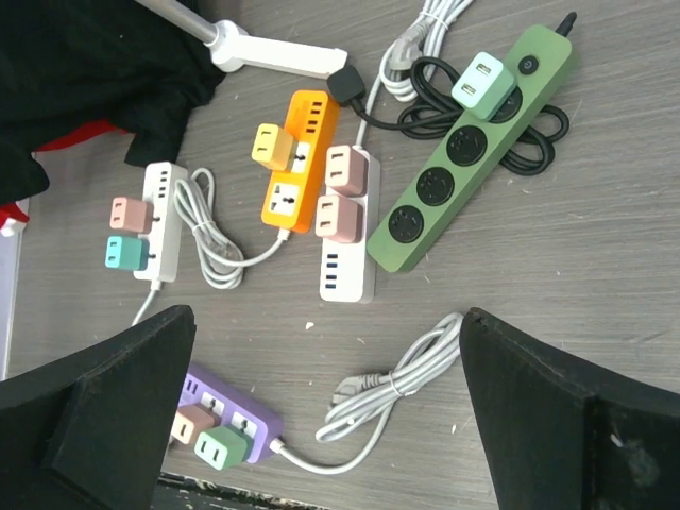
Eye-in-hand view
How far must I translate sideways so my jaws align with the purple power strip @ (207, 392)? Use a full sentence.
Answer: The sideways correction needed to align the end effector with the purple power strip @ (207, 392) is 140 millimetres to the left.
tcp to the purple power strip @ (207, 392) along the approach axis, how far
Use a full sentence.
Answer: Along the gripper's pointing direction, the purple power strip @ (207, 392) lies ahead of the fingertips by 142 millimetres.
